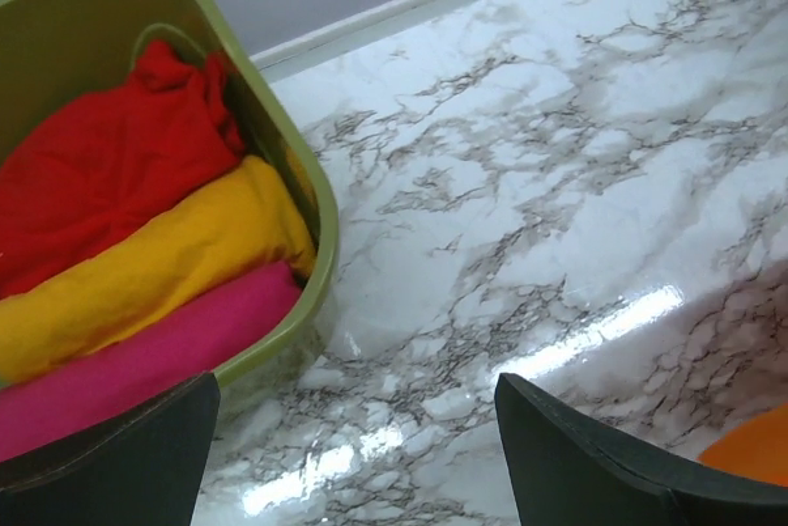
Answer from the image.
Robot, is the cloth located at (28, 415) under 0.69 m from your finger tips?
=> yes
